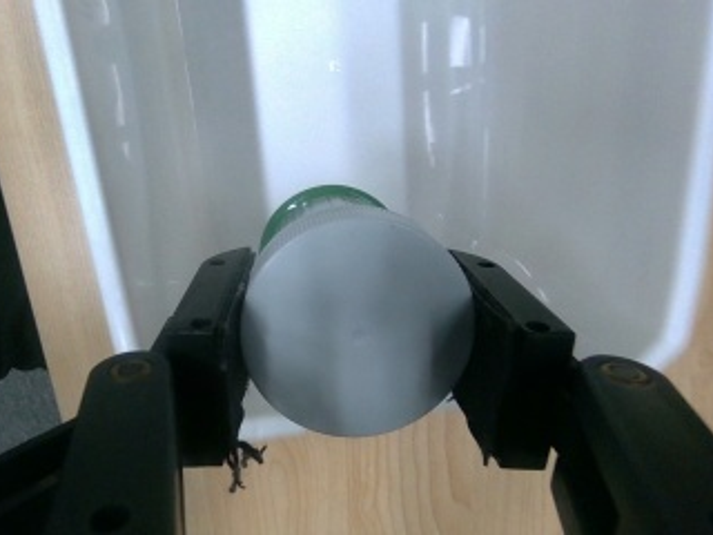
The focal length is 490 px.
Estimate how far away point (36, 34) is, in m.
0.231
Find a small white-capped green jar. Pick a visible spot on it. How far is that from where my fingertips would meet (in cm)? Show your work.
Where the fingertips would meet: at (336, 295), depth ≈ 11.2 cm
Small white-capped green jar: at (355, 333), depth ≈ 8.5 cm
Forward = object depth − fingertip depth = 8.5 − 11.2 = -2.7 cm
Right of the fingertips ≈ 0.1 cm
Down from the fingertips ≈ 0.5 cm
Distance = √(forward² + right² + down²) = √((-2.7)² + 0.1² + 0.5²) = 2.7 cm
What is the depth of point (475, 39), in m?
0.243
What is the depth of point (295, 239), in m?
0.082
